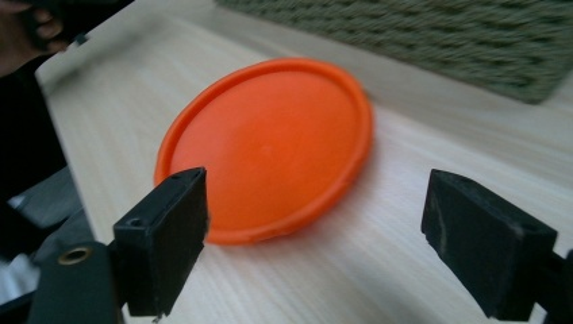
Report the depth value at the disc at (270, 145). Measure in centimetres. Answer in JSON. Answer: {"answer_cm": 20.5}
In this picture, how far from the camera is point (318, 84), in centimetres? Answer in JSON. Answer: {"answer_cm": 21.2}
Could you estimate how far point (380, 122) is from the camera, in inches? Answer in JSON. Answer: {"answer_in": 7.6}
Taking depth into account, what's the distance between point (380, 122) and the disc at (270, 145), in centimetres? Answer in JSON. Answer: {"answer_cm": 7.5}
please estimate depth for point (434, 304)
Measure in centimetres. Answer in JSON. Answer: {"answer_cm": 12.7}
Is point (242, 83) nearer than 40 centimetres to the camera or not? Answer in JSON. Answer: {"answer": true}
